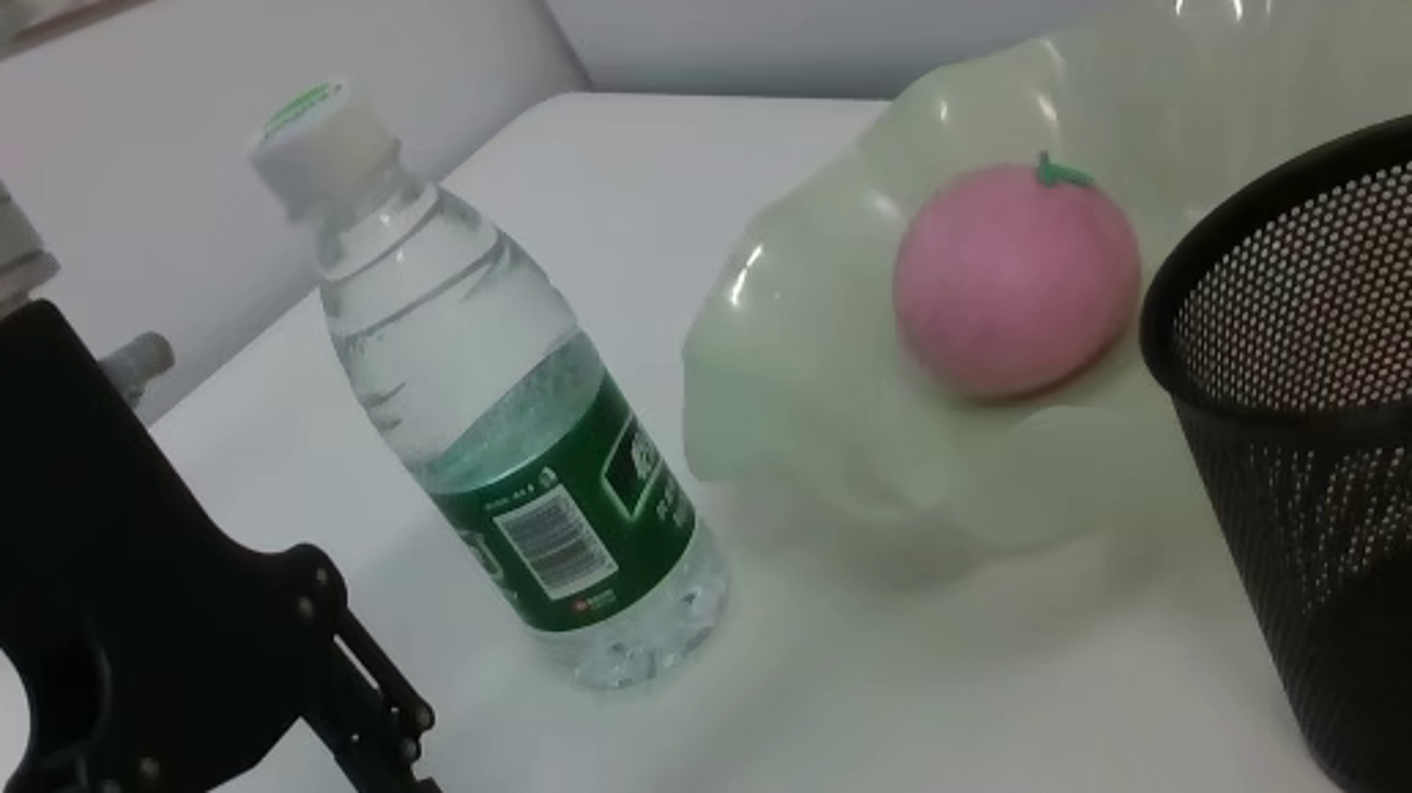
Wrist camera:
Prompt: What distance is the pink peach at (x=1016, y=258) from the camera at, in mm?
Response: Approximately 438 millimetres.

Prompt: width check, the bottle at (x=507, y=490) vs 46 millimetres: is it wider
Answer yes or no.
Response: Yes.

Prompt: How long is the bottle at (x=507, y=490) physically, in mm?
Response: Approximately 180 millimetres.

